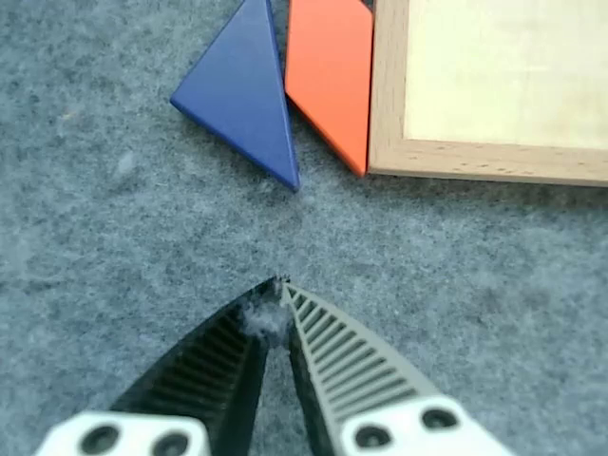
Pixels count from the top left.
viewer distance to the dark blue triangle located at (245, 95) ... 0.128 m
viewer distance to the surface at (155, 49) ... 0.139 m
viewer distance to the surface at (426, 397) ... 0.079 m
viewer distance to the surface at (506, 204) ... 0.132 m
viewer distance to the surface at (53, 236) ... 0.136 m
